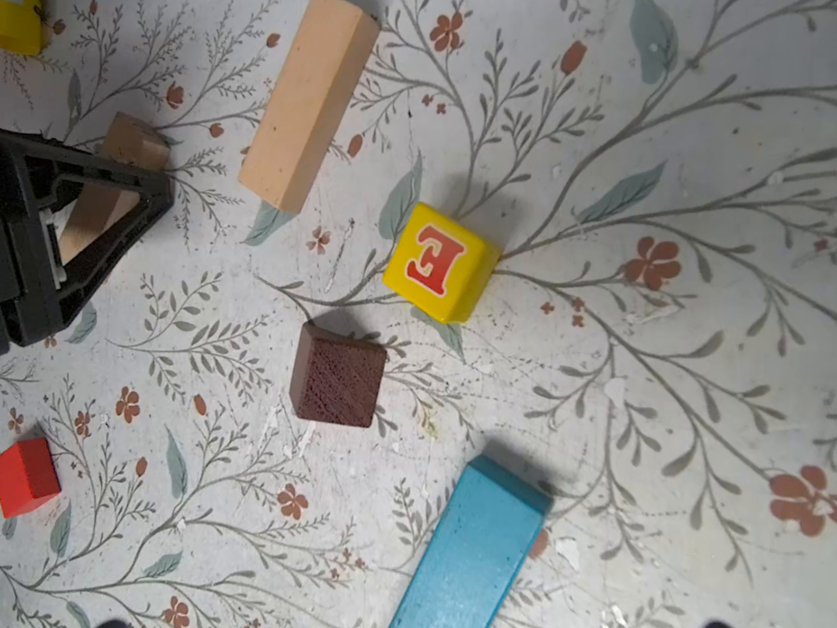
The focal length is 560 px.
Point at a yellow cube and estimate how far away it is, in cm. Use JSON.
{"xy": [440, 266], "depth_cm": 18.5}
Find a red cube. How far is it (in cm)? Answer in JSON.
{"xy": [23, 467], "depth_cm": 28.9}
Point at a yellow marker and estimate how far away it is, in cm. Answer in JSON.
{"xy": [2, 29], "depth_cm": 28.4}
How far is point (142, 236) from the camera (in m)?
0.27
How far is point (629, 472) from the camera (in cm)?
17.9
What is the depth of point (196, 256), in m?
0.26
